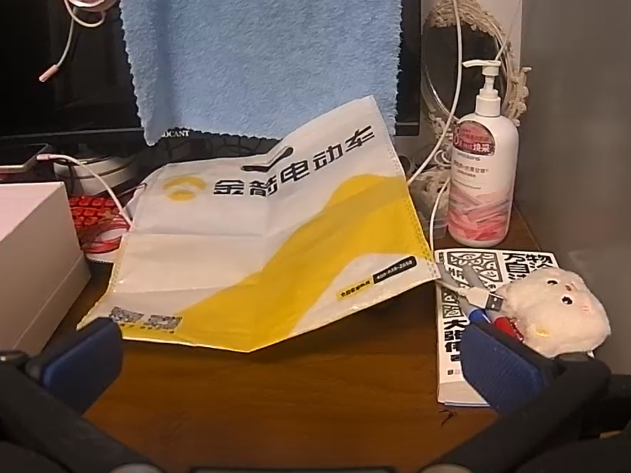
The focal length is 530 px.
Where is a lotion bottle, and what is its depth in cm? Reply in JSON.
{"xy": [484, 156], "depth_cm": 50.4}
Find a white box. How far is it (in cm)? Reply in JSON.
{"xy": [10, 268], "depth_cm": 38.9}
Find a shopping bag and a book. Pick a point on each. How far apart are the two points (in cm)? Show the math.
Shopping bag: at (255, 252), depth: about 50.0 cm
Book: at (496, 268), depth: about 46.4 cm
Offset across the image: about 22.5 cm
Depth offset = 50.0 - 46.4 = 3.6 cm
Total distance = sqrt(offset across the image^2 + depth offset^2) = sqrt(22.5^2 + 3.6^2) = 22.8 cm
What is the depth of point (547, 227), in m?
0.53
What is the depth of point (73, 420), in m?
0.07
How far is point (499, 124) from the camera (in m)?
0.50
